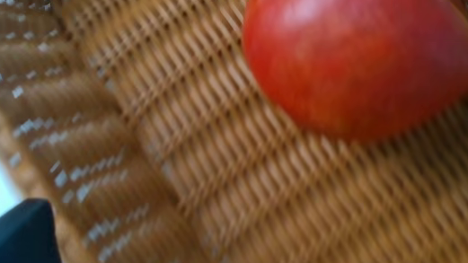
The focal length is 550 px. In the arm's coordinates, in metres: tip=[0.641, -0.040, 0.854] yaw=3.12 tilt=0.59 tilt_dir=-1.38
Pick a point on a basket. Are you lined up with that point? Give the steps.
Basket: at (142, 154)
Spot straight below the gripper: (287, 193)
Error right in the picture ≈ -0.064 m
Error up in the picture ≈ 0.017 m
Picture right, in the arm's axes = (cos(yaw), sin(yaw)) = (cos(3.12), sin(3.12)) = (-1.000, 0.022)
Picture up, in the arm's axes = (-sin(yaw), cos(yaw)) = (-0.022, -1.000)
Move = error right · picture right + error up · picture up = -0.064 · (-1.000, 0.022) + 0.017 · (-0.022, -1.000) = (0.064, -0.018) m
Goal = tip + move = (0.641, -0.040) + (0.064, -0.018) = (0.705, -0.058) m
Distance to move = √(0.064² + (-0.018)²) = 0.066 m
Lined up (within 0.02 m)? 0.066 ≥ 0.02, so no
